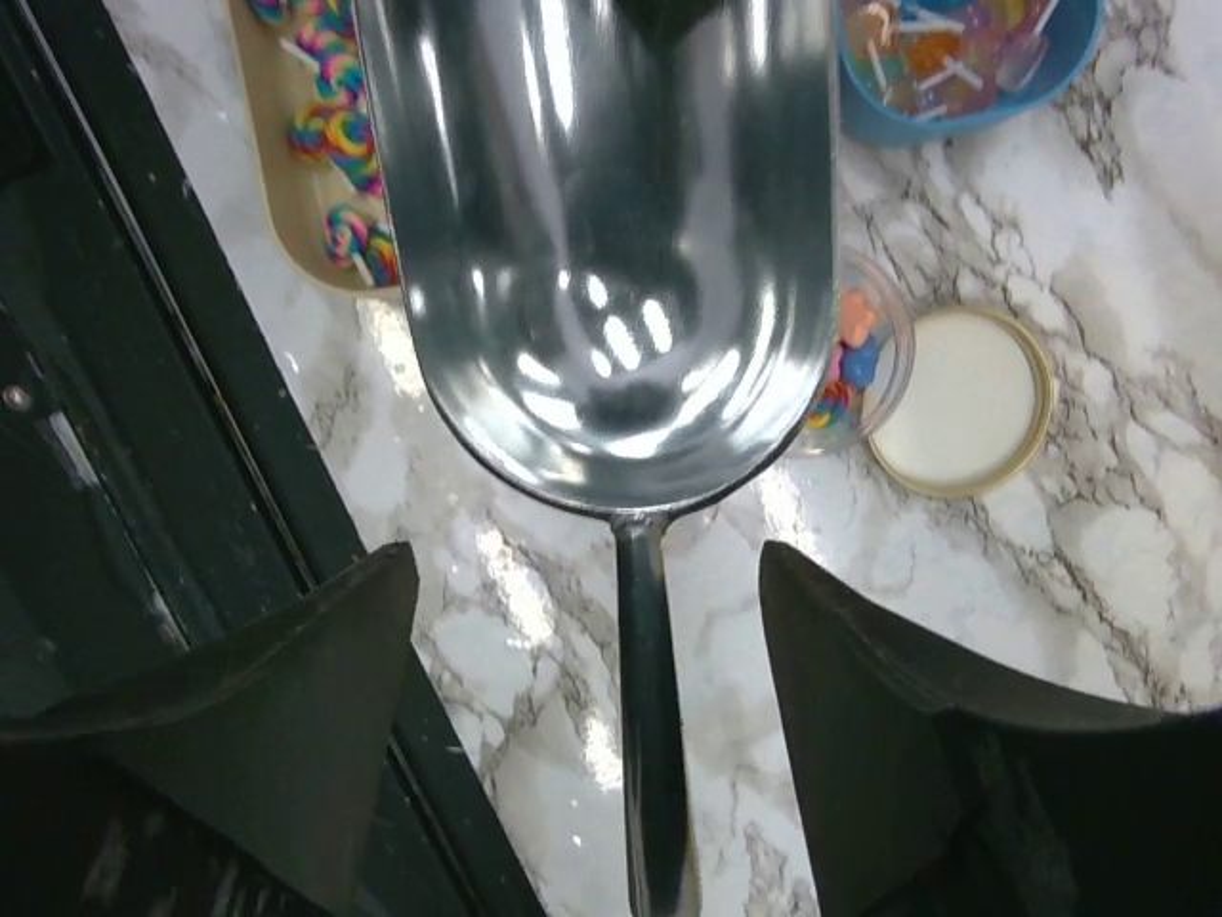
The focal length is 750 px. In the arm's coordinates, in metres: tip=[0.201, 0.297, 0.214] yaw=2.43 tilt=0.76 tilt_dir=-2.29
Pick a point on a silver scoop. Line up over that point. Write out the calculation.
Silver scoop: at (569, 310)
Spot straight below the gripper: (598, 458)
Error right in the image: about 0.000 m
Error up in the image: about 0.045 m
Image right, in the arm's axes = (cos(yaw), sin(yaw)) = (cos(2.43), sin(2.43)) = (-0.757, 0.653)
Image up, in the arm's axes = (-sin(yaw), cos(yaw)) = (-0.653, -0.757)
Move = error right * image right + error up * image up = 0.000 * (-0.757, 0.653) + 0.045 * (-0.653, -0.757) = (-0.029, -0.034) m
New position = tip + move = (0.201, 0.297) + (-0.029, -0.034) = (0.172, 0.263) m
Distance to move = sqrt((-0.029)^2 + (-0.034)^2) = 0.045 m
Lined up before the move (within 0.02 m)? 0.045 >= 0.02, so no
